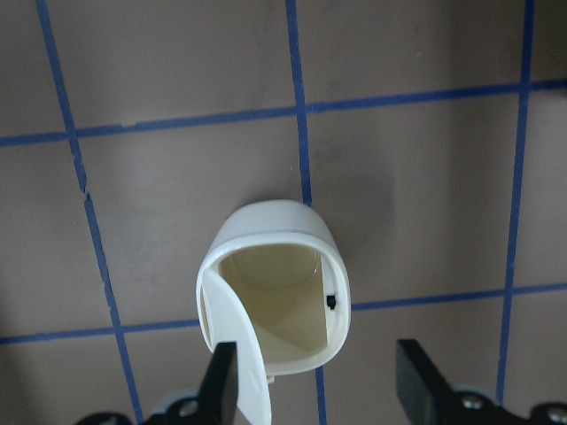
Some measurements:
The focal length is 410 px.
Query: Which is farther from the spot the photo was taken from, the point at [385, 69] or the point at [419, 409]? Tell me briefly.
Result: Farther: the point at [385, 69]
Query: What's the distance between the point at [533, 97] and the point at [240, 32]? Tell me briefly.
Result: Straight line: 0.311 m.
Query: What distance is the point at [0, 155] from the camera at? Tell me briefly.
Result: It's 0.433 m away.
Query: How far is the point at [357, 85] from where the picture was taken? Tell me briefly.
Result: Maybe 0.420 m.
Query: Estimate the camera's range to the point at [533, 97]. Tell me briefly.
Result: Looks like 0.428 m.
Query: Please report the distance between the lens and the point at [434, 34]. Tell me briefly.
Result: The camera is 0.407 m from the point at [434, 34].
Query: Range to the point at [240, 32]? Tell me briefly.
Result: The camera is 0.402 m from the point at [240, 32].
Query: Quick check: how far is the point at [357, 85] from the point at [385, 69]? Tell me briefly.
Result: Approximately 0.032 m.
